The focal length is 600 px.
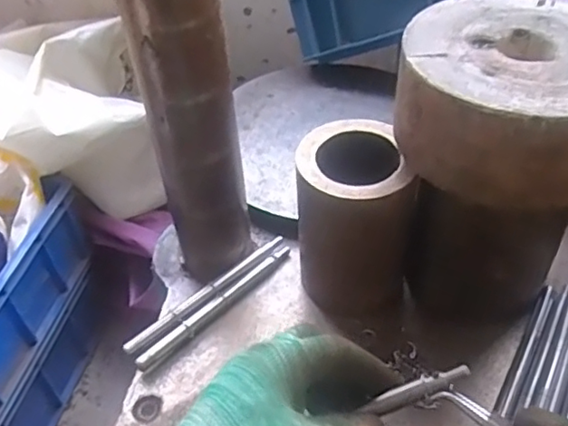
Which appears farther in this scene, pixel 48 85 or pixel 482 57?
pixel 48 85

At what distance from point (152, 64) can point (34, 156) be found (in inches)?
20.10

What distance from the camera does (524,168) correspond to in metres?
0.337

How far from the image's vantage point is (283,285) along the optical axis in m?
0.518

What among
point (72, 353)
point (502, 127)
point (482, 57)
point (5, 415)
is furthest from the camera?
point (72, 353)

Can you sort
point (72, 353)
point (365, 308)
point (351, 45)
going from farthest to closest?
point (72, 353) → point (351, 45) → point (365, 308)

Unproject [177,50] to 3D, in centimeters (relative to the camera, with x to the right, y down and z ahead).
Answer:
(-6.7, -10.2, 37.5)

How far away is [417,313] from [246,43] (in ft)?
2.254

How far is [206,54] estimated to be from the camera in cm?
38.5

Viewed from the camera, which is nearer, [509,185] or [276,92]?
[509,185]

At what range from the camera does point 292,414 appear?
0.309 metres

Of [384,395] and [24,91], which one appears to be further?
[24,91]

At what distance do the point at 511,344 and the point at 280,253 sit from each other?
0.202 meters

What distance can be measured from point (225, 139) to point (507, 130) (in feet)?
0.668

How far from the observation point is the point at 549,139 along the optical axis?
1.049 feet

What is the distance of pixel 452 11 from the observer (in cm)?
39.6

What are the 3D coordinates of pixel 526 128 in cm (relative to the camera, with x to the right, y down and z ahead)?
(12.9, -4.5, 31.9)

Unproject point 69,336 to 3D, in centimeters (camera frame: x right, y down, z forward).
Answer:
(-32.8, 18.9, 91.1)

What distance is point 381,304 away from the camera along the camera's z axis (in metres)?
0.487

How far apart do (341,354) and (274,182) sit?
0.892ft

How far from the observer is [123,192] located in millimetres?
910

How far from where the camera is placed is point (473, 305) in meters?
0.463

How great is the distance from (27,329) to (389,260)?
0.569m
